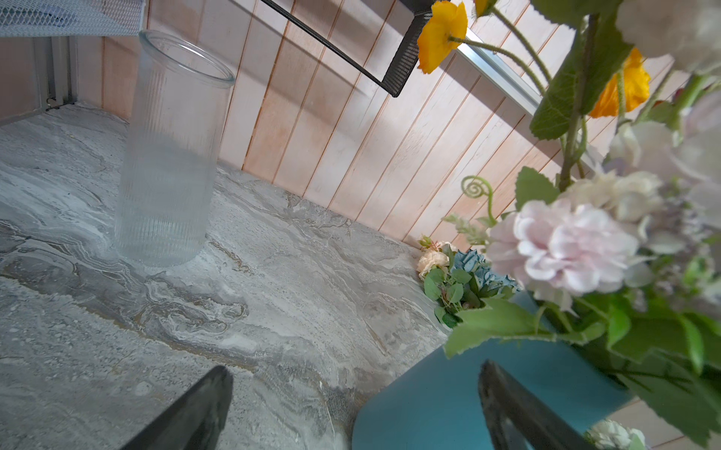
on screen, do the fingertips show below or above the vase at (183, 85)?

below

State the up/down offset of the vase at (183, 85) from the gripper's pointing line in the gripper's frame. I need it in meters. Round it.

0.10 up

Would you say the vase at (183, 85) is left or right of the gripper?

left

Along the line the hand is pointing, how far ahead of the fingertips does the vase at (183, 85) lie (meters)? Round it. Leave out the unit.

0.16

